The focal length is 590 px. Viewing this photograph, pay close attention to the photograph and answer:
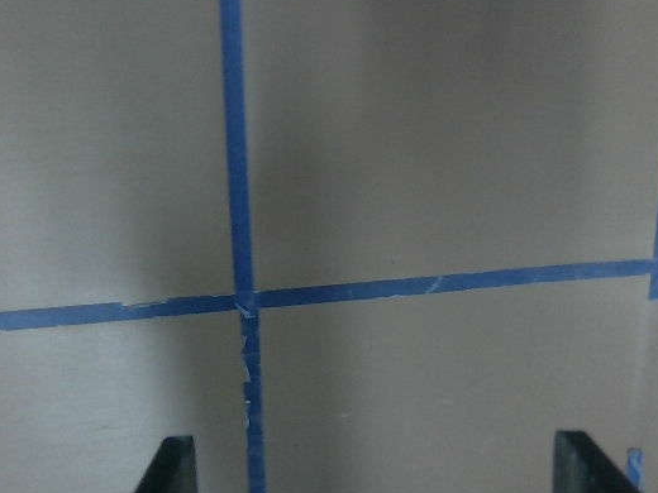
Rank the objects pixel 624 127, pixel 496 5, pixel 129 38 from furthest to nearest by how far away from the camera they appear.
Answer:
pixel 624 127, pixel 496 5, pixel 129 38

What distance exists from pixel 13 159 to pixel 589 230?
11.92 inches

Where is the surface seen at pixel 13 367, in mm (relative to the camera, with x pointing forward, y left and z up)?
(296, 160, -61)

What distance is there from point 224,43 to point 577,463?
0.764ft

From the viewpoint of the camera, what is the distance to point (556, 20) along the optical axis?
0.303 meters

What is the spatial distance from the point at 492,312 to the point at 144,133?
21.0cm

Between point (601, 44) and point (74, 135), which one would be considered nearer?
point (74, 135)

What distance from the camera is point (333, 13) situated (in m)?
0.285

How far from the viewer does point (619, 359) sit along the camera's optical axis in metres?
0.353

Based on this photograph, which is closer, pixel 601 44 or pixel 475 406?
pixel 601 44

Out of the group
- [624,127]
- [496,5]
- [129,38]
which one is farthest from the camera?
[624,127]

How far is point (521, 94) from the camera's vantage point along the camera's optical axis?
308 millimetres

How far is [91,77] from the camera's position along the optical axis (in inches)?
10.77

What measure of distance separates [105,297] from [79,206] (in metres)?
0.048

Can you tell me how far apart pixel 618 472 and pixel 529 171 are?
0.219 meters

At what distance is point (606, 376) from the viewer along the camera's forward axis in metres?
0.354

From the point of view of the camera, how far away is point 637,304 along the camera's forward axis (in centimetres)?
34.7

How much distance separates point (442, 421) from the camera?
1.125 feet

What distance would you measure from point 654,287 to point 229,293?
24.7 centimetres

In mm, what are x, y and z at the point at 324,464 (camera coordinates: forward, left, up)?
(336, 3, -124)

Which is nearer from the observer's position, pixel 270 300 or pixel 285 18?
pixel 285 18

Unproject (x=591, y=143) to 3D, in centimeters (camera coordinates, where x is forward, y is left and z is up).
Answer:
(32.1, -14.3, 5.6)

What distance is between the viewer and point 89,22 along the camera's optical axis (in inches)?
10.57
